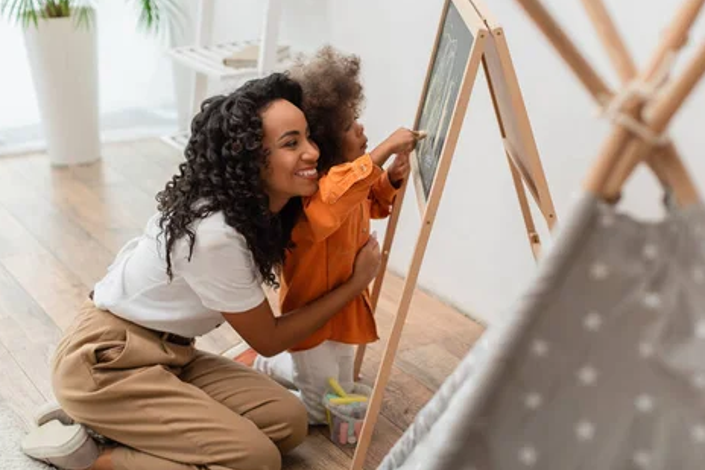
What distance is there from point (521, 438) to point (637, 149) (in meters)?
0.35

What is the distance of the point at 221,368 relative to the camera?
225 cm

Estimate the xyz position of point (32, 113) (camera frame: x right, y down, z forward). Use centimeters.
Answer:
(-126, -48, 425)

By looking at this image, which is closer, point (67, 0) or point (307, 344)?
point (307, 344)

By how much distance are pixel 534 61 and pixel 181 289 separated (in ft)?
3.29

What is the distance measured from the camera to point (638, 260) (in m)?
1.20

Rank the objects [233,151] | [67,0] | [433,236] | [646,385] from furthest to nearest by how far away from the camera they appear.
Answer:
[67,0], [433,236], [233,151], [646,385]

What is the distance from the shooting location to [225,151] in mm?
1992

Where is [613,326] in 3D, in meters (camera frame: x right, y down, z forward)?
(0.30, 0.10, 1.21)

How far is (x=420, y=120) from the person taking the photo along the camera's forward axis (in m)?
2.25

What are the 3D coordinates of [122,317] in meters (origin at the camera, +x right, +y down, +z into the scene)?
(-0.46, 0.16, 2.14)

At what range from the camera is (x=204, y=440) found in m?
2.05

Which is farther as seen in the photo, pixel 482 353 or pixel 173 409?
pixel 173 409

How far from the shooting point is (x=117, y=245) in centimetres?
325

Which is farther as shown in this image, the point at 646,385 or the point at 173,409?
the point at 173,409

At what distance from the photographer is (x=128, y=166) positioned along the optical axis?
3.99 metres

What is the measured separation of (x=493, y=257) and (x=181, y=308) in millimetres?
959

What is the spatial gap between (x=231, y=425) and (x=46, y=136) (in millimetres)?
2212

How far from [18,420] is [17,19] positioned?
1866 millimetres

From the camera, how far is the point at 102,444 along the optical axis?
217 centimetres

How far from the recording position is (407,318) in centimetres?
281

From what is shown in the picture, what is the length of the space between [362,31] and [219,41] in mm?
1006

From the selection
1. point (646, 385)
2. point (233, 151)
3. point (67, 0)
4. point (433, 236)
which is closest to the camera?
point (646, 385)
